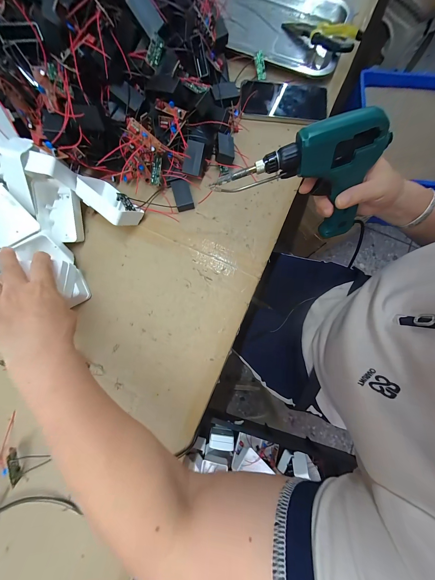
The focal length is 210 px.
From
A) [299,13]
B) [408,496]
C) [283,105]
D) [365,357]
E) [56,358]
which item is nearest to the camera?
[408,496]

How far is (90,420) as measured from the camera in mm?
180

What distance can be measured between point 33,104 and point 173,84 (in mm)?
205

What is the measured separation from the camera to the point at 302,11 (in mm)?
441

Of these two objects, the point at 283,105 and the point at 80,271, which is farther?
the point at 283,105

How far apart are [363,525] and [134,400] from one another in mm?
270

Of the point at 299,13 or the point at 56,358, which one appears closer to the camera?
the point at 56,358

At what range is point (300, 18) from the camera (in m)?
0.435

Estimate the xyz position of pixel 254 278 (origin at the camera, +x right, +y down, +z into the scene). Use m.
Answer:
(0.060, -0.018, 0.333)

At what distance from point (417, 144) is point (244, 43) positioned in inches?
44.67

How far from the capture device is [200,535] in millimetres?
145

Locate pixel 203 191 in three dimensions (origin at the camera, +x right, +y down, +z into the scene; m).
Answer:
(-0.024, -0.170, 0.356)

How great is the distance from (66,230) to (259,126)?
390 millimetres

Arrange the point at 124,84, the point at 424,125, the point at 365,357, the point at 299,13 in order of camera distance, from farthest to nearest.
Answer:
the point at 424,125, the point at 299,13, the point at 124,84, the point at 365,357

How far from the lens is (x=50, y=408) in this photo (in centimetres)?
17.2

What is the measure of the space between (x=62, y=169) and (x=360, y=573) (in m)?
0.455

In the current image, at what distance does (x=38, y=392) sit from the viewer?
0.176 metres

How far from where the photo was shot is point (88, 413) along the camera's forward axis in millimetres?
183

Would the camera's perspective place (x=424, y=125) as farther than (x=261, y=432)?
Yes

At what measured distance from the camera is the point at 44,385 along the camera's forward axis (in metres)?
0.180

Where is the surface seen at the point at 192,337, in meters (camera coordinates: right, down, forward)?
(-0.038, 0.073, 0.314)

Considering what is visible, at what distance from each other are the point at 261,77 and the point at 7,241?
52.3 cm

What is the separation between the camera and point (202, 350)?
310mm
